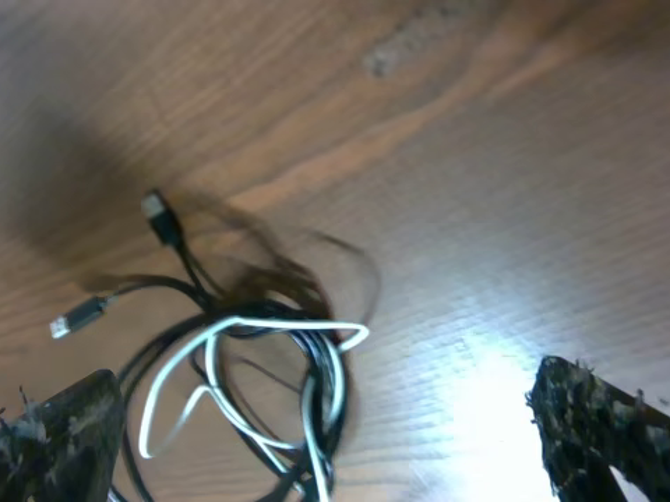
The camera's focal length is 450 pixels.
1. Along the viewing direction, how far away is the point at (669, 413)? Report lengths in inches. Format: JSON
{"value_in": 8.5}
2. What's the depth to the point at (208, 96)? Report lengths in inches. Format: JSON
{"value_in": 10.5}
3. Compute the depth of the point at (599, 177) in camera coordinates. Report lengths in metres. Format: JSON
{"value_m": 0.204}
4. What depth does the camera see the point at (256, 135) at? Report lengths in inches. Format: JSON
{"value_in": 10.3}
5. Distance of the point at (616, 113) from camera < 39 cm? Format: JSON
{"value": true}
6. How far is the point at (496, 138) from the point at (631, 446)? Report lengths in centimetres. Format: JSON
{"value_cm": 17.2}
